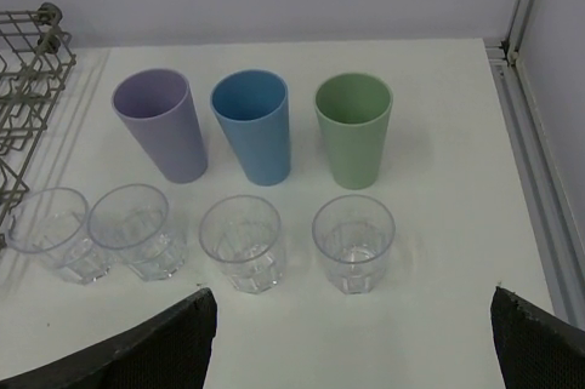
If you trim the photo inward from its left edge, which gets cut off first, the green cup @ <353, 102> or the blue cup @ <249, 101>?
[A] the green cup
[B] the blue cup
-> [B] the blue cup
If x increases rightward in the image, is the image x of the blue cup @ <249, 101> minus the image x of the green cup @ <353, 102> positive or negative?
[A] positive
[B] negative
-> [B] negative
